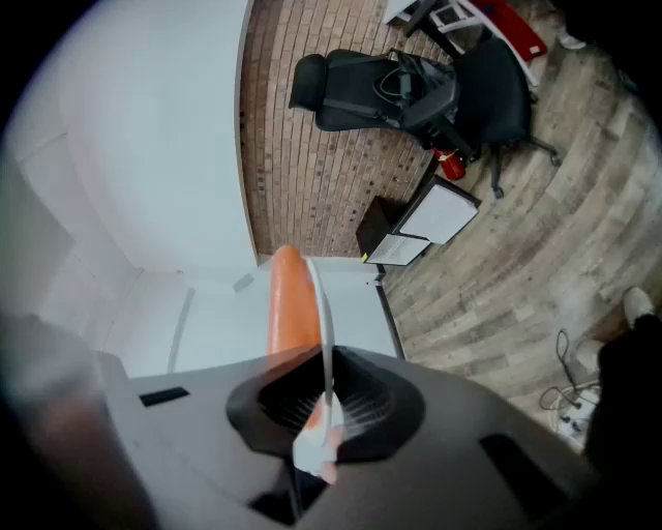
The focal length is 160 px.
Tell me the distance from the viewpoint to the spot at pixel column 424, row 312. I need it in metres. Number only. 1.174
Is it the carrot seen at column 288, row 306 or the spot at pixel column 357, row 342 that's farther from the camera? spot at pixel column 357, row 342
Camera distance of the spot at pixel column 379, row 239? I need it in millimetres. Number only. 1034
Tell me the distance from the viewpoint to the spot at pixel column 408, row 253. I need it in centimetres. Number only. 123.9
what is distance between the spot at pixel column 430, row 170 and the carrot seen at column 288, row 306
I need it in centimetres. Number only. 146.0
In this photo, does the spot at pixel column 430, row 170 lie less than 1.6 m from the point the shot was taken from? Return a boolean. True
